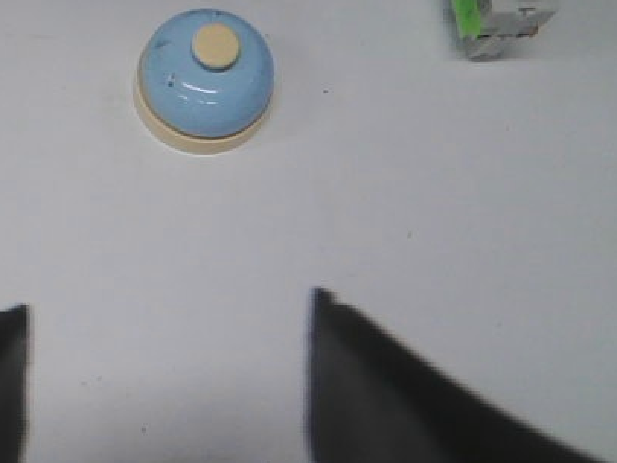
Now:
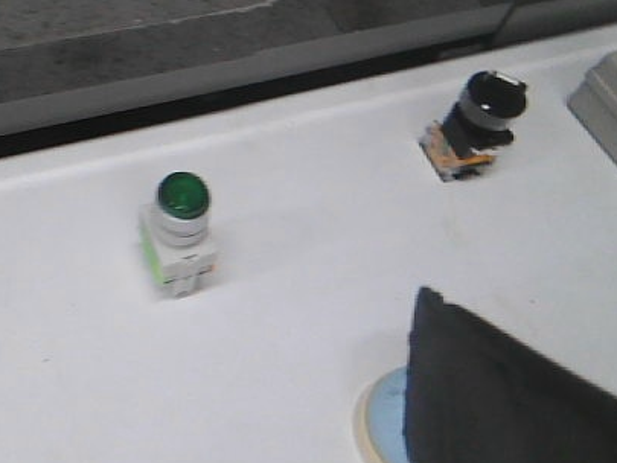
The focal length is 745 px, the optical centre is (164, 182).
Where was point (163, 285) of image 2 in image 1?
[472, 40]
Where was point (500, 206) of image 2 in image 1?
out of view
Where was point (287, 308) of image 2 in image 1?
[593, 99]
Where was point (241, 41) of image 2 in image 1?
out of view
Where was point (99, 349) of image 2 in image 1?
[385, 93]
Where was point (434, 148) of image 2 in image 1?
out of view
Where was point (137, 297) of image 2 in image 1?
[432, 51]
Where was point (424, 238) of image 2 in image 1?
out of view
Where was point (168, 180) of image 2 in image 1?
out of view
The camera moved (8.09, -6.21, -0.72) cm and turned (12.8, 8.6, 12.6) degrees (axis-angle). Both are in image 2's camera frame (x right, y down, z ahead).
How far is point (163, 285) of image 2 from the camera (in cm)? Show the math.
In image 1: (472, 40)
Lens distortion: small
Corrected for the turn = (472, 40) rotated by (-12.8, -8.6, -12.6) degrees = (325, 162)
Disparity in x = 325 - 163 = 162 px
Pixels from centre = 325 - 164 = 161 px
Depth = (focal length * move right - pixels from centre * move ahead) / disparity = (745 * 8.09 - 161 * (-0.72)) / 162 = (6027.05 - (-115.92)) / 162 = 6142.97 / 162 = 37.9 cm
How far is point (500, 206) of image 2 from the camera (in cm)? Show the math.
In image 1: out of view, so can't triangulate
Depth: about 46.5 cm
